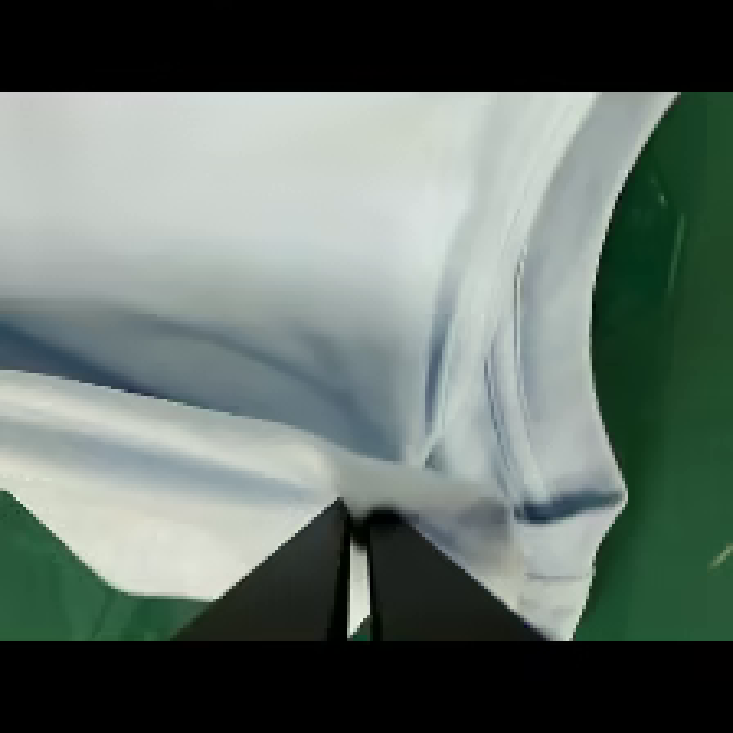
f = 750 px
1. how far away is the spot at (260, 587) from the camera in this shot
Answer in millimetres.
120 millimetres.
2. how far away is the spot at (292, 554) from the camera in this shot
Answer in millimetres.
133 millimetres.
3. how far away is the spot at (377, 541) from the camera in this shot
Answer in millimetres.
139 millimetres.
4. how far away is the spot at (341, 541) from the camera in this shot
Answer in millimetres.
142 millimetres.
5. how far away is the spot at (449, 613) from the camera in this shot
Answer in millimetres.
109 millimetres.
